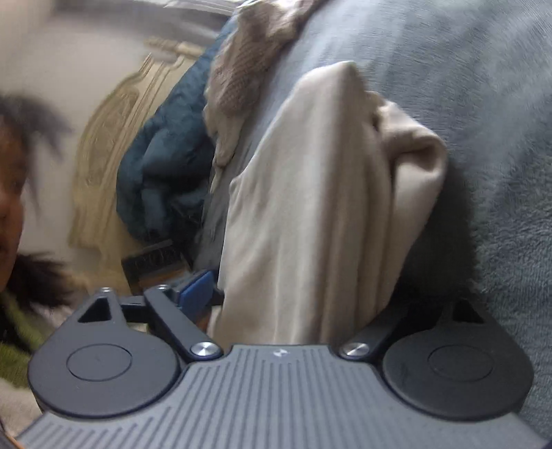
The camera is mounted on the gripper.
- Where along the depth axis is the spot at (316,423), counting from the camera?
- 35 millimetres or so.
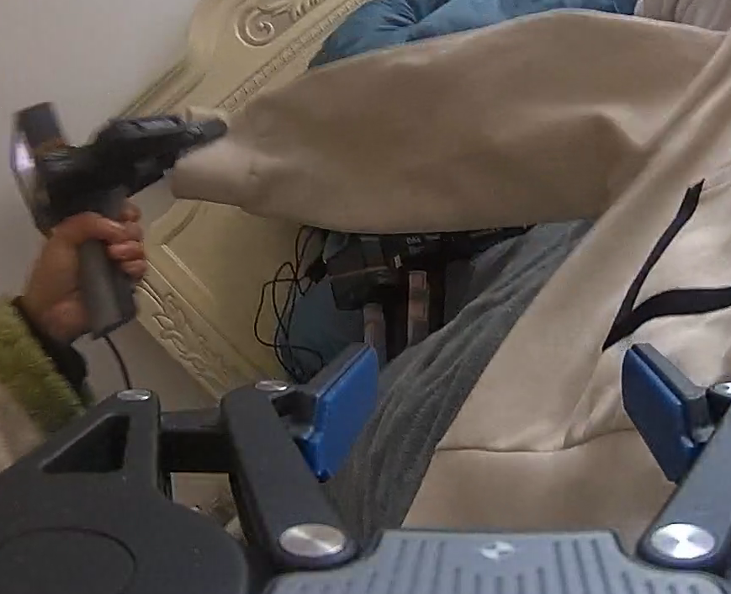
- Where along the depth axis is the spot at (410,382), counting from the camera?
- 569 millimetres or so.
